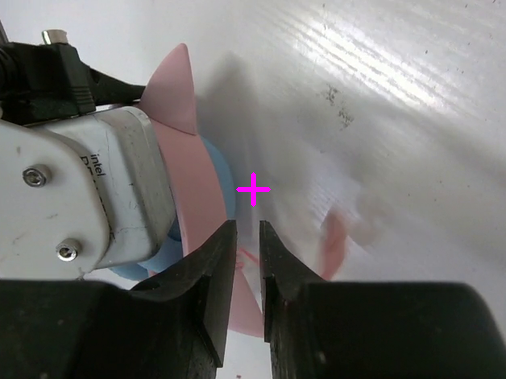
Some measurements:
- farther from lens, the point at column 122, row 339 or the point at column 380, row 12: The point at column 380, row 12.
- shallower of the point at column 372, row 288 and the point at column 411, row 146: The point at column 372, row 288.
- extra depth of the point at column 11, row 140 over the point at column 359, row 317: 80 mm.
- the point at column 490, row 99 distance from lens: 129 mm.
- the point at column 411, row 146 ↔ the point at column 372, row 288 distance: 139 mm.
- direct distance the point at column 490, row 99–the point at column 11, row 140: 187 mm.
